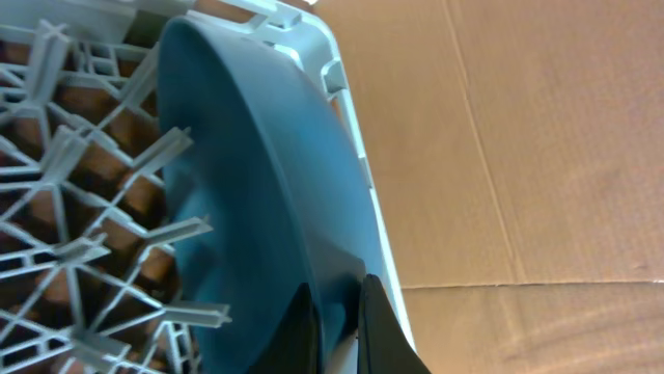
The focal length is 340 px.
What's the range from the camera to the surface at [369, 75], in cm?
~39.2 cm

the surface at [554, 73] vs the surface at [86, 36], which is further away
the surface at [554, 73]

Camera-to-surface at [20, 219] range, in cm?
~19.5 cm

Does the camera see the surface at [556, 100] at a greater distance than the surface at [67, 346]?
yes

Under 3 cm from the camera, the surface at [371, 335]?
no

